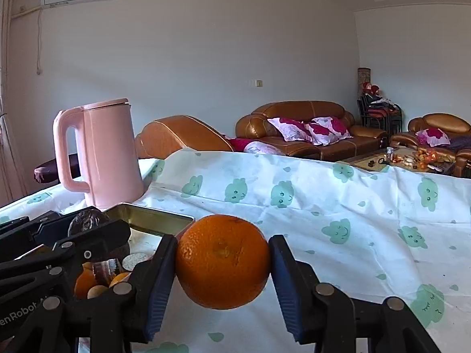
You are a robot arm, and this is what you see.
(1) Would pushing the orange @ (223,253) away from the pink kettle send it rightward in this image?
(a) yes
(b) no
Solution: (a)
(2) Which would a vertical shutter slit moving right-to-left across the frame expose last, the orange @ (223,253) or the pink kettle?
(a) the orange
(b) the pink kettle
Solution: (b)
